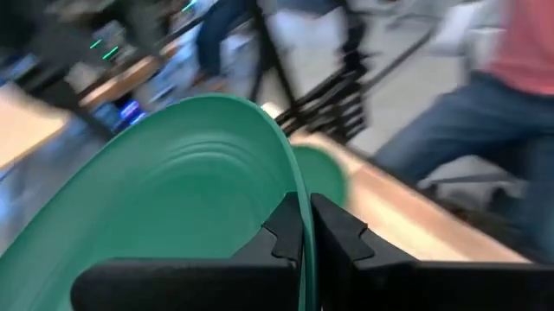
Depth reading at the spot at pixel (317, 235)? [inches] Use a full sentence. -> The distance from the camera to the spot at pixel (317, 235) comes out to 3.3 in.
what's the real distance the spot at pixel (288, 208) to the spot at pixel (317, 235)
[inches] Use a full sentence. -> The distance of the spot at pixel (288, 208) from the spot at pixel (317, 235) is about 0.5 in.
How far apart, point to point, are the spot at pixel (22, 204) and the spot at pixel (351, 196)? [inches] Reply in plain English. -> Straight-line distance, the spot at pixel (22, 204) to the spot at pixel (351, 196): 120.6 in.
